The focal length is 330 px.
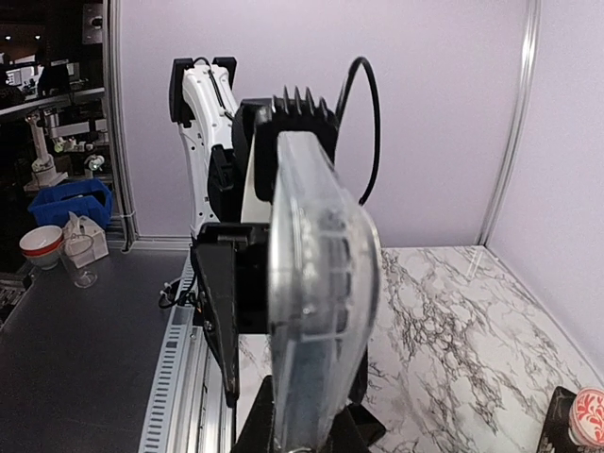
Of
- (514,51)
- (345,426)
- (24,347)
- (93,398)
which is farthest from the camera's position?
(514,51)

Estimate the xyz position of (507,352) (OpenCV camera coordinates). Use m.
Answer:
(0.414, 0.250, 0.505)

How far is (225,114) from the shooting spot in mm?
362

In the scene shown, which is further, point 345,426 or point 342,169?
point 342,169

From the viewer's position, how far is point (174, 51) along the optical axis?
61.1 centimetres

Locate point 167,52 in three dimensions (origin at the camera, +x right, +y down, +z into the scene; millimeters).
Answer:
(-278, -377, 609)

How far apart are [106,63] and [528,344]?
1087 mm

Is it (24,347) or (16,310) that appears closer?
(24,347)

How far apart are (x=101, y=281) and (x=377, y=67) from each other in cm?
79.1

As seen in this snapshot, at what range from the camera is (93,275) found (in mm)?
639

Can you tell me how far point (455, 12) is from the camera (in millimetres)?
617

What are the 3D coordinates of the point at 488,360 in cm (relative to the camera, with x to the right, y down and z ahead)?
(36.0, 25.4, 49.3)

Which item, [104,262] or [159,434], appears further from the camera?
[104,262]

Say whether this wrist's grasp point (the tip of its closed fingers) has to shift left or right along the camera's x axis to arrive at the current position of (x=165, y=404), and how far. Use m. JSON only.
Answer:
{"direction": "left", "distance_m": 0.189}

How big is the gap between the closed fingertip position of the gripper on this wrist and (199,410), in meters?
0.40

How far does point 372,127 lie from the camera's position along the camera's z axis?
2.422 ft

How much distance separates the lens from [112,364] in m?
0.45

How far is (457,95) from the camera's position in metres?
0.72

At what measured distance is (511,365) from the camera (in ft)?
1.56

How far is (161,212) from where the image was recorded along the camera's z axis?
2.558ft

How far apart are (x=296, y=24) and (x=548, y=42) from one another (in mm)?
670

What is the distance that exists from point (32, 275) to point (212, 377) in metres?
0.54

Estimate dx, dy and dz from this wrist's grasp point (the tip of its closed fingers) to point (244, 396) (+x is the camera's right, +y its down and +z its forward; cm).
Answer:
(-7.4, 20.2, 33.6)

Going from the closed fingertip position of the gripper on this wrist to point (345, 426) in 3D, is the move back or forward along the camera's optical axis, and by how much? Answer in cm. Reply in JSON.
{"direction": "back", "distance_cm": 2.9}

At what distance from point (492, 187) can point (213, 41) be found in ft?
2.80

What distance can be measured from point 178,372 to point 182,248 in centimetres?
37.3

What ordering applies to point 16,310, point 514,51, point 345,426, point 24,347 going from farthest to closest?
point 514,51
point 16,310
point 24,347
point 345,426
